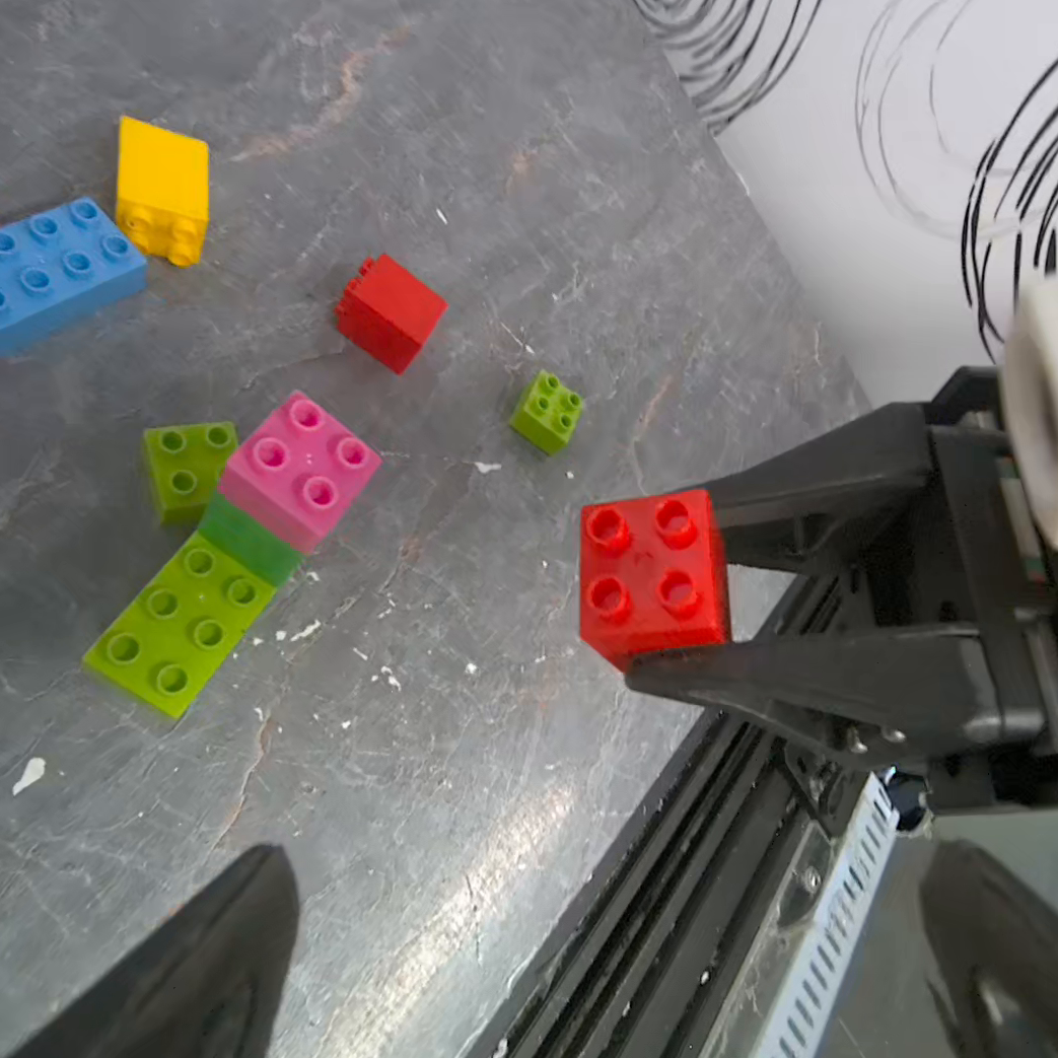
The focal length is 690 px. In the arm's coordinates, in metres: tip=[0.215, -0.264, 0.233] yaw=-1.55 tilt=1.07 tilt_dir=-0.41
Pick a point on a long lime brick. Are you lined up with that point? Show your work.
Long lime brick: pixel (179, 628)
Spot straight below the gripper: (249, 875)
Gap right in the image ≈ -0.047 m
Gap up in the image ≈ 0.067 m
Image right, in the arm's axes = (cos(yaw), sin(yaw)) = (cos(-1.55), sin(-1.55)) = (0.021, -1.000)
Image up, in the arm's axes = (-sin(yaw), cos(yaw)) = (1.000, 0.021)
Move = gap right · image right + gap up · image up = -0.047 · (0.021, -1.000) + 0.067 · (1.000, 0.021) = (0.066, 0.048) m
Target = tip + move = (0.215, -0.264) + (0.066, 0.048) = (0.281, -0.216) m
Distance to move = √(0.066² + 0.048²) = 0.082 m
Lined up (within 0.02 m)? 0.082 ≥ 0.02, so no
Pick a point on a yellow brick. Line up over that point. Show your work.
Yellow brick: pixel (162, 189)
Spot straight below the gripper: (249, 875)
Gap right in the image ≈ -0.091 m
Gap up in the image ≈ 0.241 m
Image right, in the arm's axes = (cos(yaw), sin(yaw)) = (cos(-1.55), sin(-1.55)) = (0.021, -1.000)
Image up, in the arm's axes = (-sin(yaw), cos(yaw)) = (1.000, 0.021)
Move = gap right · image right + gap up · image up = -0.091 · (0.021, -1.000) + 0.241 · (1.000, 0.021) = (0.239, 0.096) m
Target = tip + move = (0.215, -0.264) + (0.239, 0.096) = (0.454, -0.168) m
Distance to move = √(0.239² + 0.096²) = 0.258 m
Lined up already (within 0.02 m)? 0.258 ≥ 0.02, so no
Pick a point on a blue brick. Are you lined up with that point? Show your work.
Blue brick: pixel (31, 274)
Spot straight below the gripper: (249, 875)
Gap right in the image ≈ -0.120 m
Gap up in the image ≈ 0.190 m
Image right, in the arm's axes = (cos(yaw), sin(yaw)) = (cos(-1.55), sin(-1.55)) = (0.021, -1.000)
Image up, in the arm's axes = (-sin(yaw), cos(yaw)) = (1.000, 0.021)
Move = gap right · image right + gap up · image up = -0.120 · (0.021, -1.000) + 0.190 · (1.000, 0.021) = (0.187, 0.124) m
Target = tip + move = (0.215, -0.264) + (0.187, 0.124) = (0.402, -0.140) m
Distance to move = √(0.187² + 0.124²) = 0.224 m
Lined up (within 0.02 m)? 0.224 ≥ 0.02, so no
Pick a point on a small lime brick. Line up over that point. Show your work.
Small lime brick: pixel (183, 468)
Spot straight below the gripper: (249, 875)
Gap right in the image ≈ -0.056 m
Gap up in the image ≈ 0.134 m
Image right, in the arm's axes = (cos(yaw), sin(yaw)) = (cos(-1.55), sin(-1.55)) = (0.021, -1.000)
Image up, in the arm's axes = (-sin(yaw), cos(yaw)) = (1.000, 0.021)
Move = gap right · image right + gap up · image up = -0.056 · (0.021, -1.000) + 0.134 · (1.000, 0.021) = (0.133, 0.059) m
Target = tip + move = (0.215, -0.264) + (0.133, 0.059) = (0.348, -0.205) m
Distance to move = √(0.133² + 0.059²) = 0.145 m
Lined up already (within 0.02 m)? 0.145 ≥ 0.02, so no
